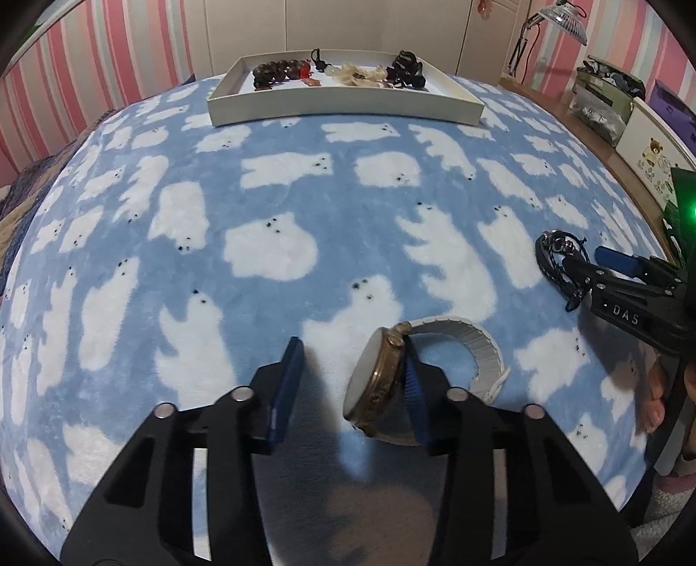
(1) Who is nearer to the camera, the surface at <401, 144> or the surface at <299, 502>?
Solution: The surface at <299, 502>
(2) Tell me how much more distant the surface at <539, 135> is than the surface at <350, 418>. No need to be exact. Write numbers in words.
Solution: Twenty-two centimetres
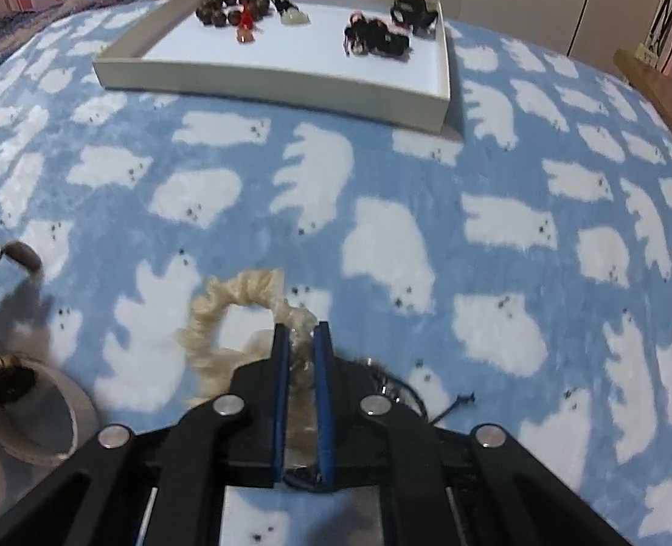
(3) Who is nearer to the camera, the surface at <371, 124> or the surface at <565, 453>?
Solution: The surface at <565, 453>
